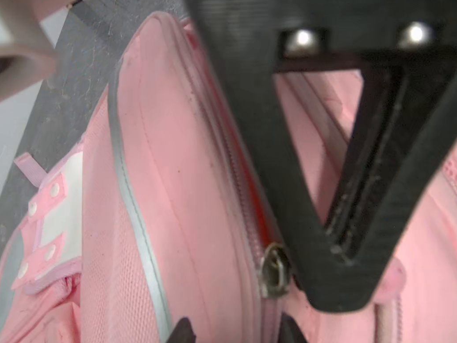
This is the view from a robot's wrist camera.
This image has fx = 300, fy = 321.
Question: L/R offset to the pink bag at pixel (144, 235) from the tips?
Answer: Just about 3.7 cm to the left.

Question: What is the depth gap between the gripper fingertips and the pink bag, along the approach direction only?
Answer: The pink bag is 3.4 cm ahead.

Question: Where does the pink bag lie vertically with respect to the gripper's line of approach, according to the wrist camera?
Answer: Offset is 0.8 cm up.

